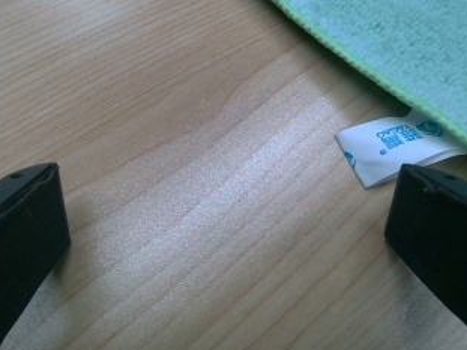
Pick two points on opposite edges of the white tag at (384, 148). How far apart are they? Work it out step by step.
Real size ≈ 3.3 cm
Edges: (349, 161), (441, 129)
Apparent size = √((441 − 349)² + (161 − 129)²) = 97 px
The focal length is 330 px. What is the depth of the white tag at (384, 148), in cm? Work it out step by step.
Distance = focal length × real size / apparent size = 330 × 3.3 / 97 = 11.2 cm
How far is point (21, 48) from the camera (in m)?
0.122
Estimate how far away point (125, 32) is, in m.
0.126
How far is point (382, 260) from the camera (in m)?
0.094
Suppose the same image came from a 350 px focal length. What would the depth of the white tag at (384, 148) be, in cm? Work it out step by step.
Distance = focal length × real size / apparent size = 350 × 3.3 / 97 = 11.9 cm
